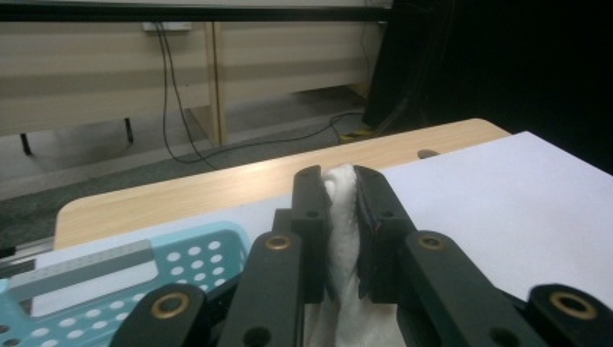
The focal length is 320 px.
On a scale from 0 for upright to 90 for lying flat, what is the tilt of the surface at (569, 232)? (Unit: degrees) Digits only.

86

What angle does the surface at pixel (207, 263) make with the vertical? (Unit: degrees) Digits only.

1

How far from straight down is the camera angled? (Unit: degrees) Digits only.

56

